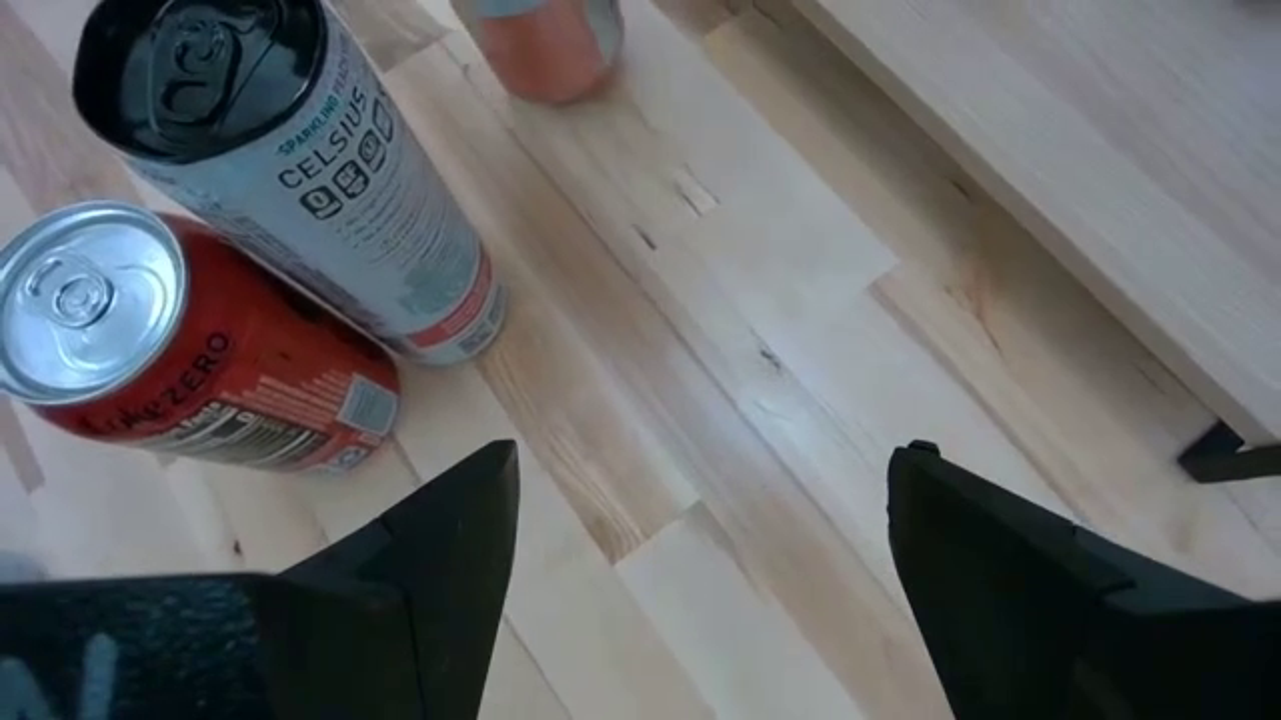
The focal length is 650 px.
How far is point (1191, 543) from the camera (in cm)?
23.8
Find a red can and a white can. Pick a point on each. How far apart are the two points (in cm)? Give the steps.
Red can: at (171, 357), depth ≈ 15.9 cm
White can: at (233, 93), depth ≈ 13.8 cm
Gap in the image plane ≈ 6.4 cm
Depth gap = 15.9 - 13.8 = 2.1 cm
Straight-line distance = √(gap in the image plane² + depth gap²) = √(6.4² + 2.1²) = 6.7 cm
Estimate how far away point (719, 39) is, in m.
0.317
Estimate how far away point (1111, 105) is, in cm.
24.1
